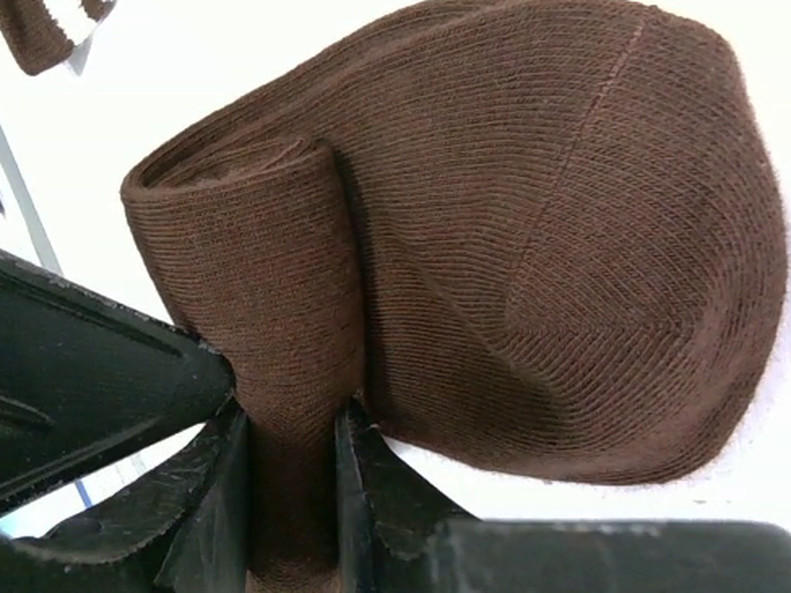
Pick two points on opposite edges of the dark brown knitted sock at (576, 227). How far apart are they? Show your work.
Actual size ≈ 8.9 cm
Endpoints: (236, 371), (763, 149)
Size in the image = sqrt((763 - 236)^2 + (371 - 149)^2) = 572 px
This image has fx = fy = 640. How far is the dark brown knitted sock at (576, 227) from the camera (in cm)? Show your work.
Distance from the camera = focal length * actual size / size in the image = 640 * 8.9 / 572 = 10.0 cm
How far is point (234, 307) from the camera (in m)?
0.118
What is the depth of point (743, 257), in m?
0.082
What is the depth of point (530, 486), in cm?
13.1
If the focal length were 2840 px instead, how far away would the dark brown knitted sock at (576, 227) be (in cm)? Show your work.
Distance from the camera = focal length * actual size / size in the image = 2840 * 8.9 / 572 = 44.2 cm
